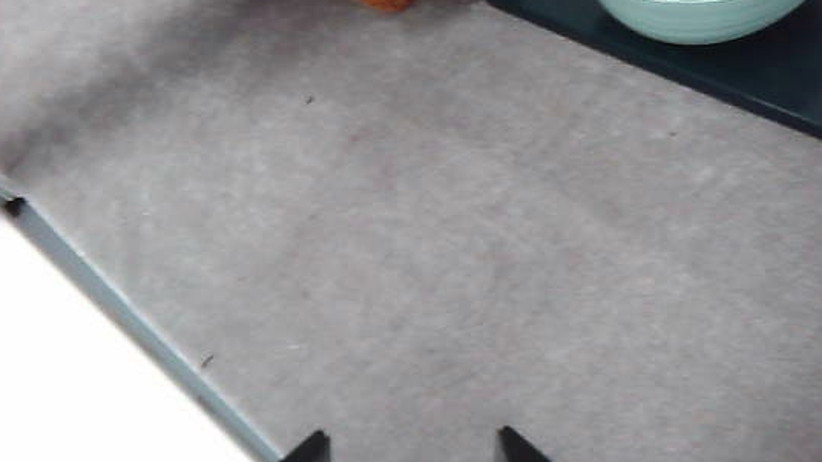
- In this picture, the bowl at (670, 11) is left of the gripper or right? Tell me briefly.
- For the bowl, it's right.
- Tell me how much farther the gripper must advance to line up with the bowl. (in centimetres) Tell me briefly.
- 19.5 cm forward.
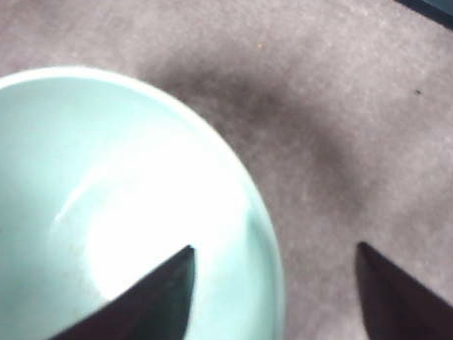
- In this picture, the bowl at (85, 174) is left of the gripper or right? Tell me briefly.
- For the bowl, it's left.
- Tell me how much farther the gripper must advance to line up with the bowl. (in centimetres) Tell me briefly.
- 4.5 cm forward.
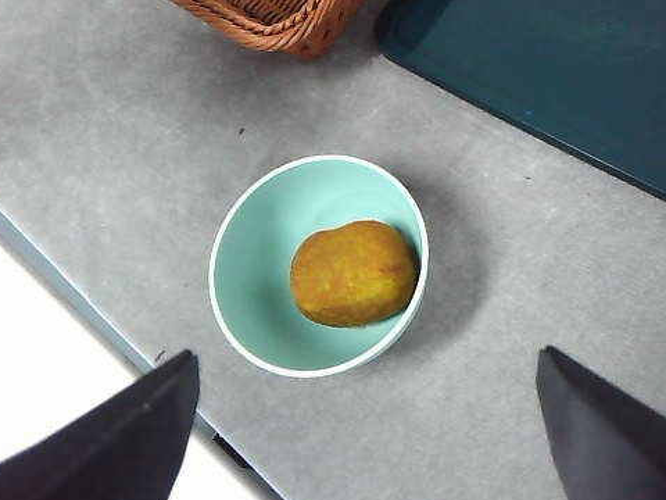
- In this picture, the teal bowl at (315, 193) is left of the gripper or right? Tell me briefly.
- For the teal bowl, it's left.
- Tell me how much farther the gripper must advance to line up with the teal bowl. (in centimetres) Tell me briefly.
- 24.7 cm forward.
